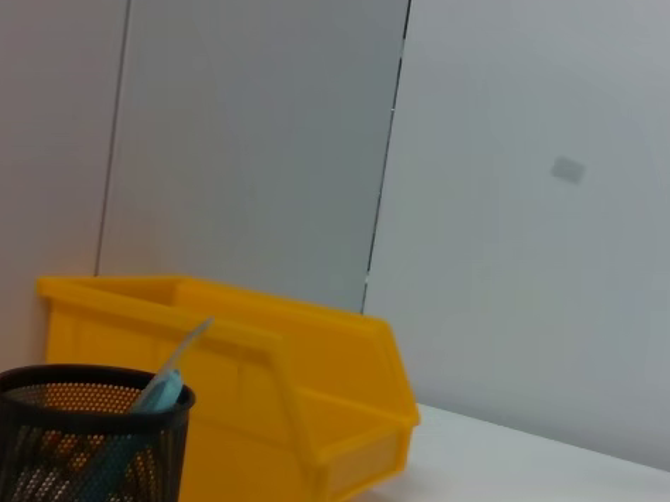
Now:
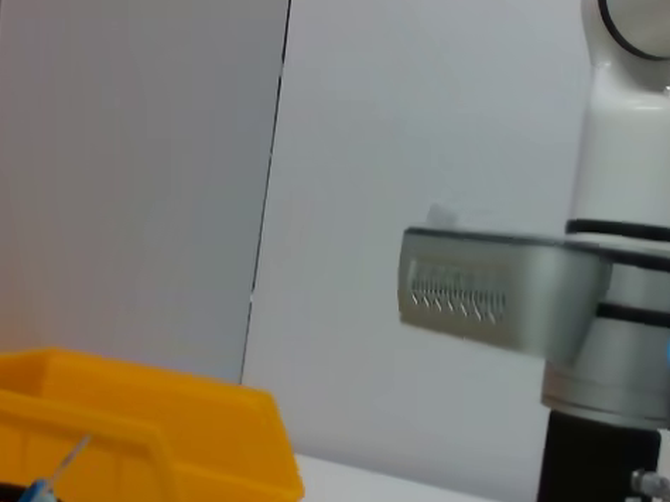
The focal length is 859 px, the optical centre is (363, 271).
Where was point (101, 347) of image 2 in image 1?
[226, 279]
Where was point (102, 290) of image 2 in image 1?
[228, 224]
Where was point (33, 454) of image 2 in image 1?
[162, 360]
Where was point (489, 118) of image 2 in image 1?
[621, 61]
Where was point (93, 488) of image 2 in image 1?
[217, 393]
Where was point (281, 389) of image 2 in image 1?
[398, 338]
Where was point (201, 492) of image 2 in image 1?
[318, 415]
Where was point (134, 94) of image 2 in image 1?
[262, 32]
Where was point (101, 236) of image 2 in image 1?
[228, 171]
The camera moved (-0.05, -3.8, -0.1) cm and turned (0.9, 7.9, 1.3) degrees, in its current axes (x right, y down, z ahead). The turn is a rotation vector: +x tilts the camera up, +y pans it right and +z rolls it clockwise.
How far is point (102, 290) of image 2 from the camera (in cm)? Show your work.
Same point in image 1: (228, 224)
Lens distortion: small
Without the rotation = (228, 224) rotated by (-0.9, -7.9, -1.3) degrees = (102, 241)
Shift in y = 241 - 290 = -49 px
Pixels from centre = 241 - 271 = -30 px
Depth = (focal length × move down - pixels from centre × move ahead) / shift = (859 × (-3.8) - (-30) × (-0.1)) / (-49) = (-3264.2 - 3) / (-49) = -3267.2 / (-49) = 66.7 cm
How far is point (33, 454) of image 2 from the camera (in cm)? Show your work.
Same point in image 1: (162, 360)
Lens distortion: small
Without the rotation = (162, 360) rotated by (-0.9, -7.9, -1.3) degrees = (34, 384)
Shift in y = 384 - 454 = -70 px
Pixels from centre = 384 - 271 = 113 px
Depth = (focal length × move down - pixels from centre × move ahead) / shift = (859 × (-3.8) - 113 × (-0.1)) / (-70) = (-3264.2 - (-11.3)) / (-70) = -3252.9 / (-70) = 46.5 cm
